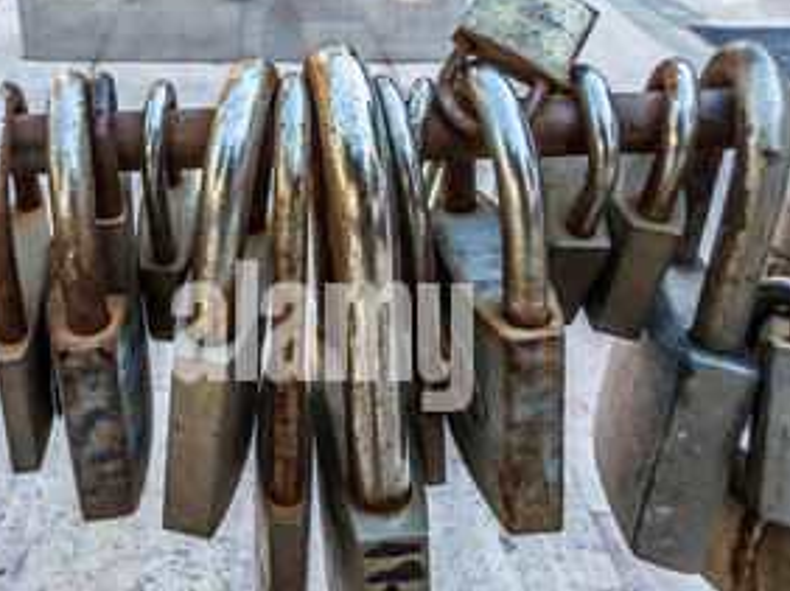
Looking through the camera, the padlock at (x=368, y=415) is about 21.3 centimetres away.
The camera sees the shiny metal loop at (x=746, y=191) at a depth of 22.8 centimetres.
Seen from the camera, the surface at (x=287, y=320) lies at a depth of 22.3 centimetres.
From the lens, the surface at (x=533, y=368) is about 21.9 centimetres away.
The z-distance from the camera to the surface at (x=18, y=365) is 22.6 centimetres.
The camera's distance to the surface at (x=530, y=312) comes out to 22.1 centimetres.
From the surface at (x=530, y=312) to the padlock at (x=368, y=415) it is 3.1 centimetres.
